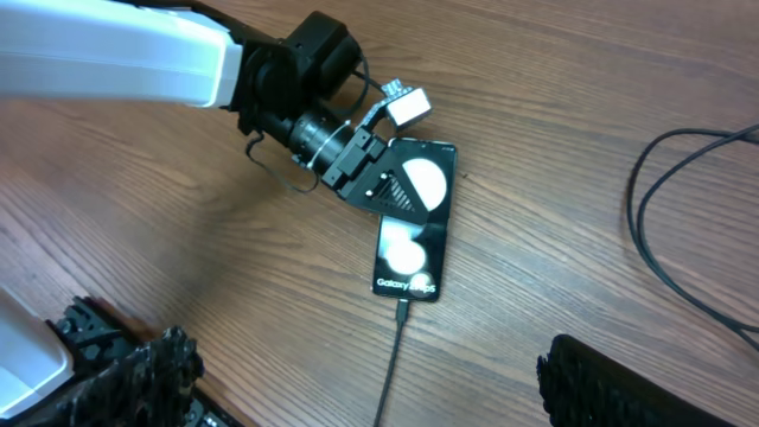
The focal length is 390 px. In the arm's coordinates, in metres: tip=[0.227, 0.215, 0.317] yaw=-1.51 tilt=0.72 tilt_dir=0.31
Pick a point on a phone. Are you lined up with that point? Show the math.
Phone: at (409, 255)
Spot straight below the gripper: (442, 327)
Gap right in the picture ~ -0.033 m
Gap up in the picture ~ 0.074 m
Picture right, in the arm's axes = (cos(yaw), sin(yaw)) = (cos(-1.51), sin(-1.51)) = (0.061, -0.998)
Picture up, in the arm's axes = (-sin(yaw), cos(yaw)) = (0.998, 0.061)
Move = gap right * picture right + gap up * picture up = -0.033 * (0.061, -0.998) + 0.074 * (0.998, 0.061) = (0.072, 0.037) m
Target = tip + move = (0.227, 0.215) + (0.072, 0.037) = (0.299, 0.252) m
Distance to move = sqrt(0.072**2 + 0.037**2) = 0.081 m
Lined up (within 0.02 m)? 0.081 >= 0.02, so no
